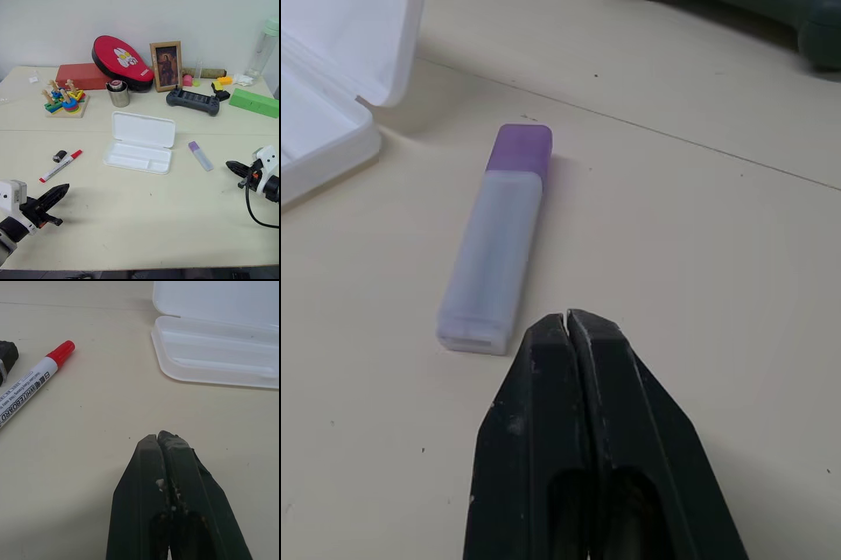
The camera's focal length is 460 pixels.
### Camera distance of point (465, 292)?
That's 16.3cm.

### Order the lilac marker located at (495, 244) and point (410, 44) by distance to the camera: which is closest?
The nearer one is the lilac marker located at (495, 244).

### What is the true 3D distance from point (389, 68) to the lilac marker located at (495, 244)?
Looks like 11.1cm.

### What distance is there between point (512, 375) and point (410, 44)?
Best guess: 19.4cm.

### What's the distance from my viewpoint to point (536, 280)?
17.1cm or so.

### closer one? point (512, 375) / point (389, 68)
Closer: point (512, 375)

### please estimate depth for point (657, 121)
The camera is 24.5cm from point (657, 121).

### I want to know how far point (536, 280) is from point (657, 121).
Looks like 12.6cm.

